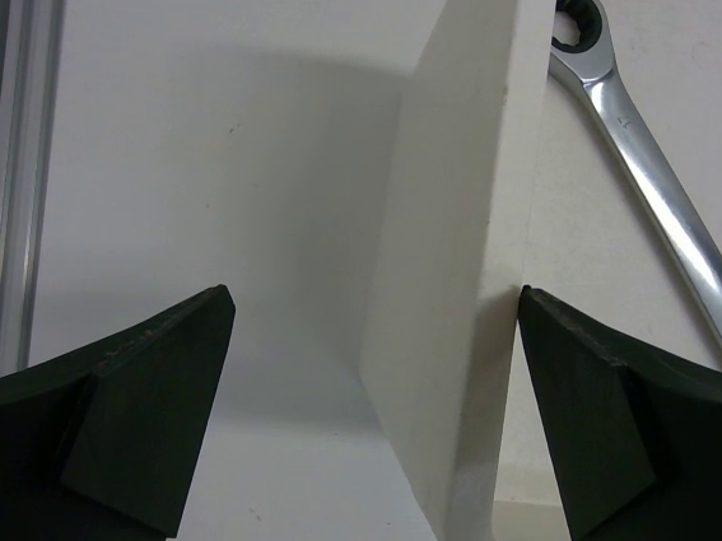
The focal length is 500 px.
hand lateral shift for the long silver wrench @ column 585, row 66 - right by 3.2 in
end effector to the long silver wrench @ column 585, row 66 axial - 3.6 in
